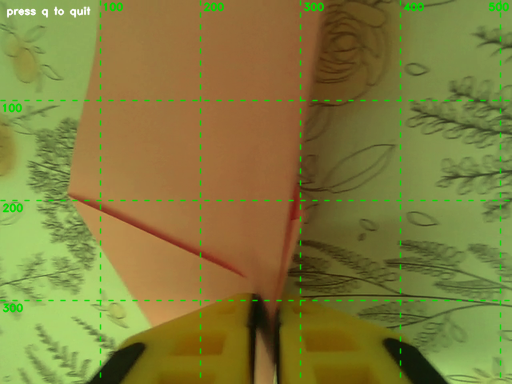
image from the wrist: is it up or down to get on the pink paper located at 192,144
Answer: Up.
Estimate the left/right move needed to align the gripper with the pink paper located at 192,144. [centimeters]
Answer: Left: 2.3 cm.
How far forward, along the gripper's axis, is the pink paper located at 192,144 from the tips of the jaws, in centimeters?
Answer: 2.6 cm.
